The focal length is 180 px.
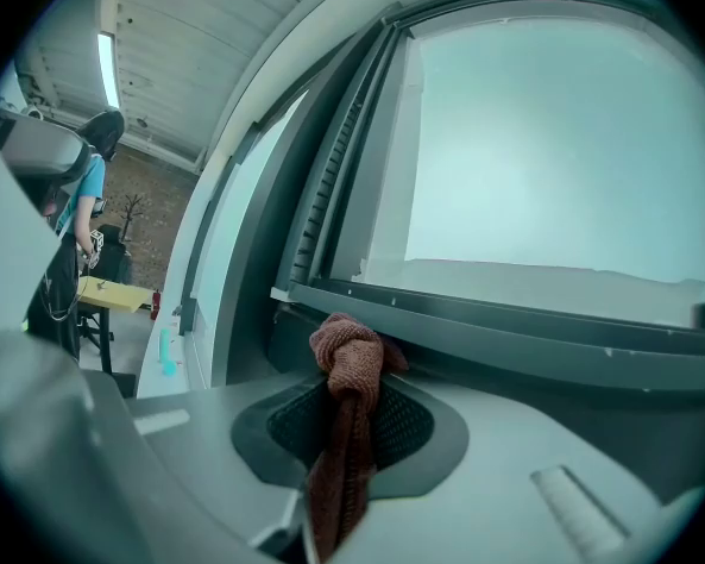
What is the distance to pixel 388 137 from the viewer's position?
219mm

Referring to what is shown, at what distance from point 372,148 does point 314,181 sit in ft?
0.326

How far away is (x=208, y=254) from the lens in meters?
1.226

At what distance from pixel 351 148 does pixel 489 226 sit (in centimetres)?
16.9

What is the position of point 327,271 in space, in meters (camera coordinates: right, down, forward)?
(-0.024, -0.010, 0.173)

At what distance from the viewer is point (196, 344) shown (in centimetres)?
108.5

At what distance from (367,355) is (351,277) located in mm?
118

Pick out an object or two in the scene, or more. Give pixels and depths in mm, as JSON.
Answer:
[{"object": "cloth", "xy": [347, 343], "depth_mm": 91}]

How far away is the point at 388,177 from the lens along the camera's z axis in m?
0.217

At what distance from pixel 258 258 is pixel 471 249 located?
0.200 m

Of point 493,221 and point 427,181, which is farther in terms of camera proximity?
point 427,181

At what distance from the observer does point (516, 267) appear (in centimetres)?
11.5

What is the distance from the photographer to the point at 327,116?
184 mm

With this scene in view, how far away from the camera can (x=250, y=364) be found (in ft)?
0.543

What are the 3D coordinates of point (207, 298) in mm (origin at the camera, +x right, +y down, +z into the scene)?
(-880, 100, 922)

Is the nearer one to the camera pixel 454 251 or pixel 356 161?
pixel 454 251

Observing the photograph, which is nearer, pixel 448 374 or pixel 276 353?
pixel 448 374

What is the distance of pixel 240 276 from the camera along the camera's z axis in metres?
0.161
